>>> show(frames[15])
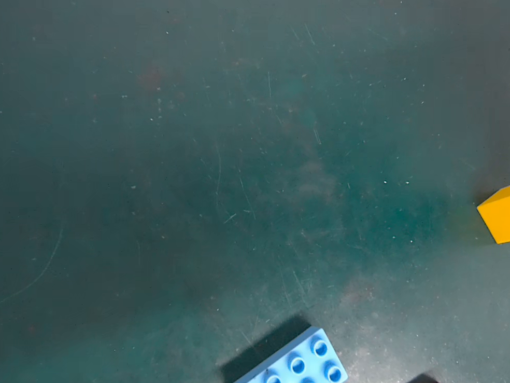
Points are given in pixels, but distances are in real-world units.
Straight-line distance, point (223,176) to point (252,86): 64 millimetres.
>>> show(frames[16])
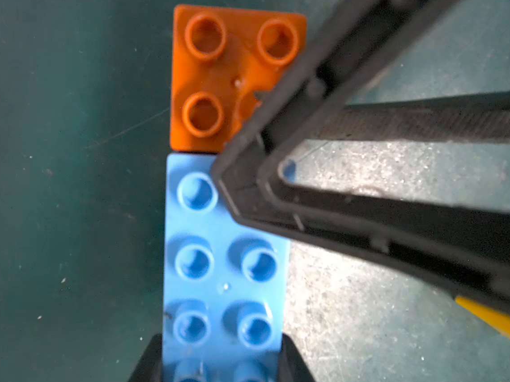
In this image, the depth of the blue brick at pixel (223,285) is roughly 83 millimetres.
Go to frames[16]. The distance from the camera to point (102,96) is 112 millimetres.
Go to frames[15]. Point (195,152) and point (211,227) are 45 millimetres apart.
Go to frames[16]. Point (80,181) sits 114 millimetres from the camera.
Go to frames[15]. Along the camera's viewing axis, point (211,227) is 218 millimetres out.
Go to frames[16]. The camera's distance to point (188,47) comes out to 76 millimetres.
